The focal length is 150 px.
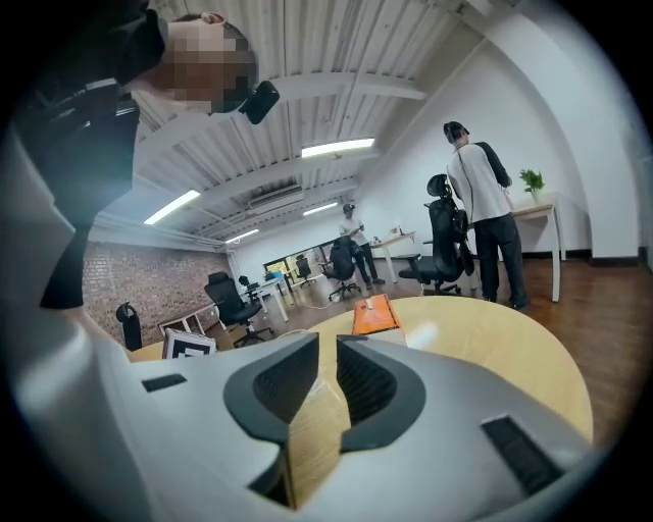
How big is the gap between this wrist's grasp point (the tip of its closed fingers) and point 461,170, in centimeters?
135.6

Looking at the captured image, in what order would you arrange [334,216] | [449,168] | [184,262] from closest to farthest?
[449,168] → [184,262] → [334,216]

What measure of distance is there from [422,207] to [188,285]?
5731mm

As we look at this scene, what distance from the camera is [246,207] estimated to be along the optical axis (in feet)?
13.202

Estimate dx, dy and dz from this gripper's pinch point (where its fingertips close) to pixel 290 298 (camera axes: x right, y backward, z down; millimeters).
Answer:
(-1069, -4160, 1128)

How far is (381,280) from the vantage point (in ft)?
9.563

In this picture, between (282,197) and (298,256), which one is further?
(298,256)

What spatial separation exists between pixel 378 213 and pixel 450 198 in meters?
3.386

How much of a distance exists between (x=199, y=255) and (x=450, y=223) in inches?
228.24

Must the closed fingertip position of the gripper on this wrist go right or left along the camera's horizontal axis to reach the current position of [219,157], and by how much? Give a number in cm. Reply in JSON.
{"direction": "left", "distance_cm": 170.7}

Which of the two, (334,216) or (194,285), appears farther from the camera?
(334,216)

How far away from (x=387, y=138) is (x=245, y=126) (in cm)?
265.7

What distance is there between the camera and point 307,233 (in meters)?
5.267

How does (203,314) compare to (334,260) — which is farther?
(203,314)

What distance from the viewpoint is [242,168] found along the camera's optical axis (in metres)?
2.426

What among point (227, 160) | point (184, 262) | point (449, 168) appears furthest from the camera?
point (184, 262)

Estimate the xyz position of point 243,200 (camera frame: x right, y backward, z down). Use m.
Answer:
(-2.175, -3.548, -1.465)

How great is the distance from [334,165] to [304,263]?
10.851ft

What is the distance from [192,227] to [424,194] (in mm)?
5827

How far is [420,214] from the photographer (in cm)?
279.4

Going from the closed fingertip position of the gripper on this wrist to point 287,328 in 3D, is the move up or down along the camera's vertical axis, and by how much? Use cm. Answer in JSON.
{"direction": "down", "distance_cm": 110.2}

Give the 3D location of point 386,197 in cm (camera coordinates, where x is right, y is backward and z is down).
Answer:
(148.8, -364.6, -152.9)

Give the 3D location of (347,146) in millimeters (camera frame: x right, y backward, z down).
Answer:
(295, -2016, -1670)

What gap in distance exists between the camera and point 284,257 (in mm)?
5164

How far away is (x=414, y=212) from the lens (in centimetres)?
293.4

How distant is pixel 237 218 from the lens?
4011mm

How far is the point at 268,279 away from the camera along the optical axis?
2930mm
